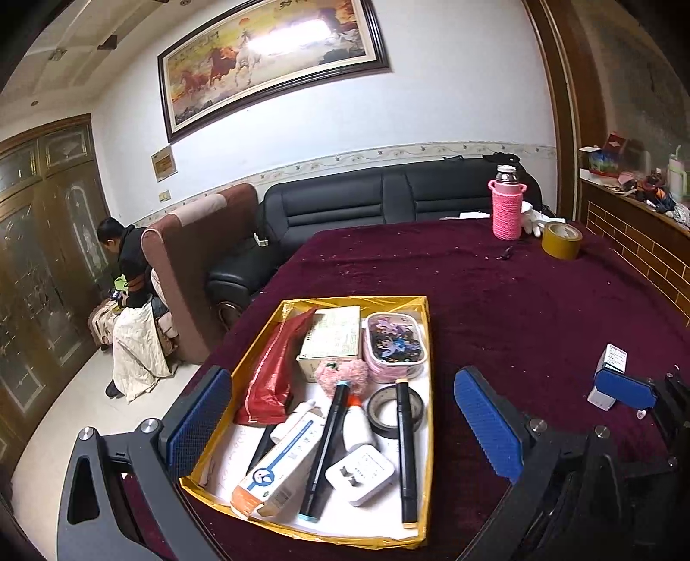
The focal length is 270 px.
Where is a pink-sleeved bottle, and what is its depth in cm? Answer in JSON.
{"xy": [507, 207], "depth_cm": 52.8}
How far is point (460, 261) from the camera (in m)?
0.521
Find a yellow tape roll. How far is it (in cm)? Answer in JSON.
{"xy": [561, 240], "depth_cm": 43.5}
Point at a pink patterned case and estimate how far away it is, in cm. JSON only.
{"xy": [395, 345], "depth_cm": 30.4}
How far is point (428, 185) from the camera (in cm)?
143.2
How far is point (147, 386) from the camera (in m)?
1.298
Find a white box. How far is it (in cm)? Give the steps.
Location: (332, 337)
Endpoints: (302, 343), (359, 343)
Size in the image = 359 - 302 = 57 px
Actual size ≈ 7.0 cm
Depth = focal length · actual size / size in the image = 270 · 7.0 / 57 = 33.2 cm
